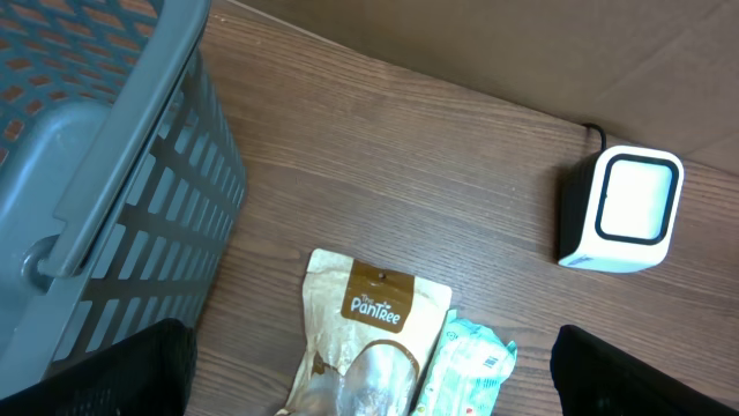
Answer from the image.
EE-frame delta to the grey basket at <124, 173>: 4 inches to the left, 1 inch up and 3 inches forward
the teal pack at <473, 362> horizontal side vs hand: Right
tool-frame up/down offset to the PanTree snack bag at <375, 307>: 7 inches down
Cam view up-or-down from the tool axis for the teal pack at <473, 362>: Down
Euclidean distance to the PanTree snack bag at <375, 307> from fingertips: 11 inches
